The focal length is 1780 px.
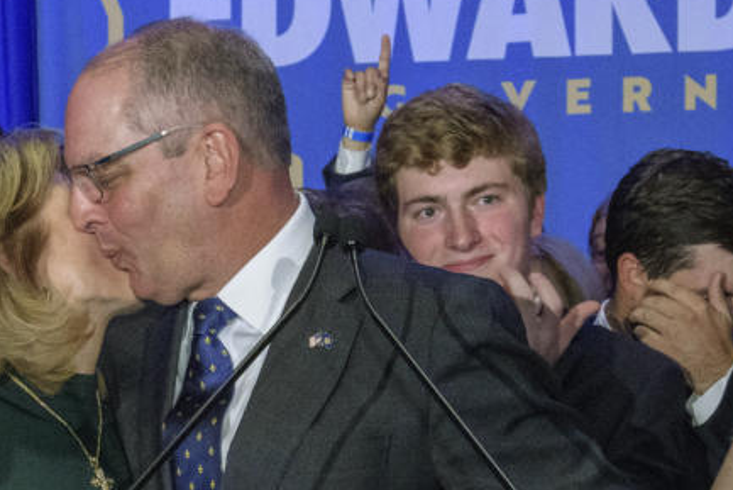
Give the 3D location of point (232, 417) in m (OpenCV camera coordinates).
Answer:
(-0.18, 0.23, 2.34)

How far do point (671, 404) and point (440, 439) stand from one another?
2.58ft

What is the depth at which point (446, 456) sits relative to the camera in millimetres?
2244

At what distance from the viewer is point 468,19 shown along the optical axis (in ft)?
19.2

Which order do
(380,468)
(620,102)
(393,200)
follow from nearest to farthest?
(380,468) → (393,200) → (620,102)

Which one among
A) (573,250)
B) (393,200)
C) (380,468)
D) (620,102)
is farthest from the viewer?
(620,102)

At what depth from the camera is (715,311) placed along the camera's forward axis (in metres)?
3.27

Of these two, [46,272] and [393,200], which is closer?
[46,272]

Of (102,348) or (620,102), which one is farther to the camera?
(620,102)

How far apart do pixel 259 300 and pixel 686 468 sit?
941 mm

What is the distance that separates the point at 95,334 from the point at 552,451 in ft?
2.38

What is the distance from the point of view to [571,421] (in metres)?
2.26

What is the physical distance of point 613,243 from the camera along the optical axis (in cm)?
343

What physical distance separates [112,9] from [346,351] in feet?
13.6

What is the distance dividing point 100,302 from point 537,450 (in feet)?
2.28

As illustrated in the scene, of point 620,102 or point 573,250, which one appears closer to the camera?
point 573,250

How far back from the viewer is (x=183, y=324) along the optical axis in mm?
2463

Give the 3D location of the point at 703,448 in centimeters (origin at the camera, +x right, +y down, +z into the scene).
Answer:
(59, 36, 313)

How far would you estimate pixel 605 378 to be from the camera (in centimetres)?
293

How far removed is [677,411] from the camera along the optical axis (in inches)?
116

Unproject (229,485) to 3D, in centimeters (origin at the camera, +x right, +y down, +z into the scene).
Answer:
(-17, 30, 223)

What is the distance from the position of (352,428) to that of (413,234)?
918 mm

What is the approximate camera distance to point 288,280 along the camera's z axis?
7.83 ft
